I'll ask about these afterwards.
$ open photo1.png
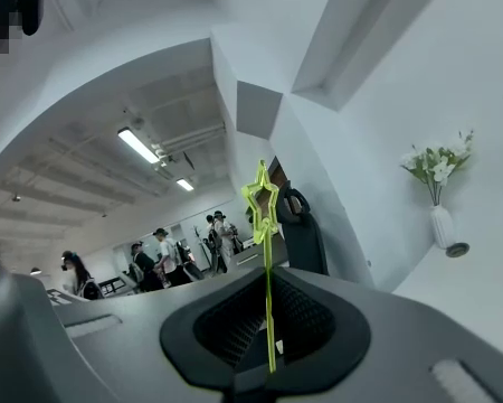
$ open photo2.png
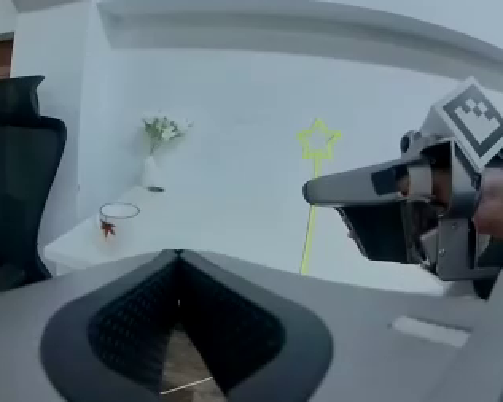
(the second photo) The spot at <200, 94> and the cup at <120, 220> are 0.65 metres apart.
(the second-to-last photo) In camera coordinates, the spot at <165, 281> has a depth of 3.15 metres.
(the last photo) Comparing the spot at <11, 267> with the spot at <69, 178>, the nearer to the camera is the spot at <11, 267>.
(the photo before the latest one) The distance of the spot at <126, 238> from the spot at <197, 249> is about 2.35 metres.
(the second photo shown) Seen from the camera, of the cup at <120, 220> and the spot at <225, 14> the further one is the spot at <225, 14>.
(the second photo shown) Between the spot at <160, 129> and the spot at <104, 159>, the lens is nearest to the spot at <160, 129>.
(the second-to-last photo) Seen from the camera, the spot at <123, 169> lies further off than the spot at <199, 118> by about 0.79 metres.
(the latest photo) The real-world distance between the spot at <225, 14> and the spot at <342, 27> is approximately 0.49 metres.
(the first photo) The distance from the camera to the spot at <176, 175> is 4.25 metres.
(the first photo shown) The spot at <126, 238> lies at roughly 4.67 metres from the camera.
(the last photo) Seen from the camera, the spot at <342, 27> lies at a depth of 0.83 metres.
